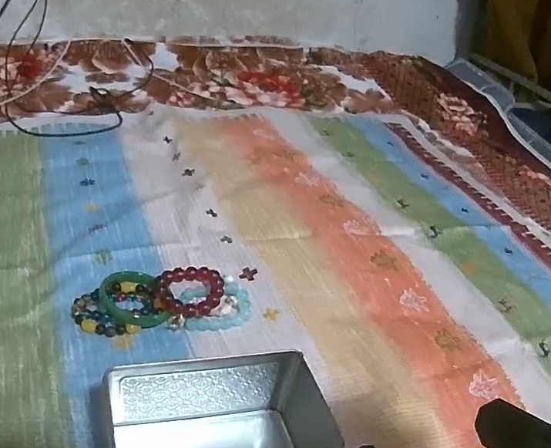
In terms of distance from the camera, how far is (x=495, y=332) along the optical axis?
515 millimetres

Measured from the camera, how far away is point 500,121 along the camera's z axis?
1.223 metres

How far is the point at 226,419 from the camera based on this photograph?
33.7 cm

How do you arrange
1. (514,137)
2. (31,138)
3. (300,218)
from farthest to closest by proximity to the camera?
(514,137) > (31,138) > (300,218)

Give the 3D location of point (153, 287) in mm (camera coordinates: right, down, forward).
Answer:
(-119, 62, 452)

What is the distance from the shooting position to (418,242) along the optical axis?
65.0 cm

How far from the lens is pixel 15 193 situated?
55.1 centimetres

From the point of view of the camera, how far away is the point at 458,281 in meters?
0.589

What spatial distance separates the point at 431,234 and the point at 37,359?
555 millimetres

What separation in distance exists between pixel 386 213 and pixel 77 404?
52.0cm

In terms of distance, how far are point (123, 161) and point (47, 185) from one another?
4.91 inches

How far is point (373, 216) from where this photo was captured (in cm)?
68.1

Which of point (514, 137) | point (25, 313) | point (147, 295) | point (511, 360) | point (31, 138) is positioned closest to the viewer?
point (25, 313)

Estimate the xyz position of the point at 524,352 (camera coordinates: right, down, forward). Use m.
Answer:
(0.304, 0.130, 0.495)

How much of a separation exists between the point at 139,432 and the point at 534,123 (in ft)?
4.325

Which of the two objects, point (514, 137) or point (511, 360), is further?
point (514, 137)

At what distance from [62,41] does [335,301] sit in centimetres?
86.9

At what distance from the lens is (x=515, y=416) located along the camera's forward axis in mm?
139

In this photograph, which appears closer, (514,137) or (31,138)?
(31,138)

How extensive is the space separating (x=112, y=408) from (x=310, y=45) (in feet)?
3.777

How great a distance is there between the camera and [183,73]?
988 millimetres

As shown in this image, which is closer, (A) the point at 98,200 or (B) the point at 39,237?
(B) the point at 39,237

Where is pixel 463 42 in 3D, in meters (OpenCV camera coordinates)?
(0.641, -0.605, 1.399)
